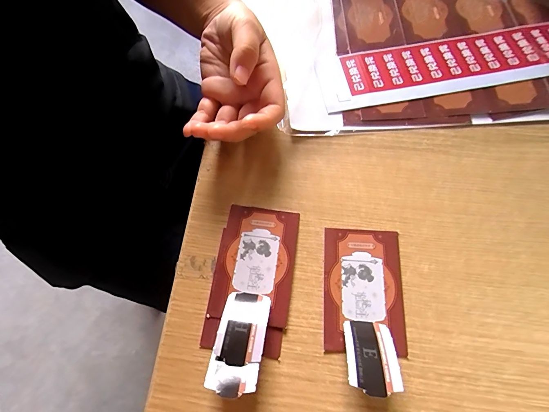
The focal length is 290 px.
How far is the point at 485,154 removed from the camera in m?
0.237

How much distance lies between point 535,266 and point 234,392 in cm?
21.8

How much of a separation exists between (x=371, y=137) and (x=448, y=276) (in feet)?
0.401

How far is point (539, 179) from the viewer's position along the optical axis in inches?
8.94

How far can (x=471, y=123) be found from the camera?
0.818 ft

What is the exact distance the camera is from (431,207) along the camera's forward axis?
222 millimetres

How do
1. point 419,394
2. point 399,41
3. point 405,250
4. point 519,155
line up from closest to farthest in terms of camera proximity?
1. point 419,394
2. point 405,250
3. point 519,155
4. point 399,41

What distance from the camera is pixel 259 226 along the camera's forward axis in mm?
221

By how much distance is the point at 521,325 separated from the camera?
190mm

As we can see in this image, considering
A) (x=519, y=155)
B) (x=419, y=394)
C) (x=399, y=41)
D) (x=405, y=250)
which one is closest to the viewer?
(x=419, y=394)

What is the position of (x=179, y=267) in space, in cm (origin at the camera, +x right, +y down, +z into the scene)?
(-7.1, 4.6, 21.5)

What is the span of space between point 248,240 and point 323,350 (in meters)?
0.090

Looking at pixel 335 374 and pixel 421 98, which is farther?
pixel 421 98

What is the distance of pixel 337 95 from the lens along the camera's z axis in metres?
0.260

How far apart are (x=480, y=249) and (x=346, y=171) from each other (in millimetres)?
112

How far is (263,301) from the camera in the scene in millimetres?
198

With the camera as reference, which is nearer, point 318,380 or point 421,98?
point 318,380

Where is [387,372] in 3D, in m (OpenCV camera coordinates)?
(0.064, 0.095, 0.164)

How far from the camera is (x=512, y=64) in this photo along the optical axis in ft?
0.862

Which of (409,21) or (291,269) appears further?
(409,21)

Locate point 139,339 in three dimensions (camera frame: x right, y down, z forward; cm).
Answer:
(-42.1, 41.3, 90.0)

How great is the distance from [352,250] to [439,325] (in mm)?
73

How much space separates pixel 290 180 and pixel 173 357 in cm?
15.2
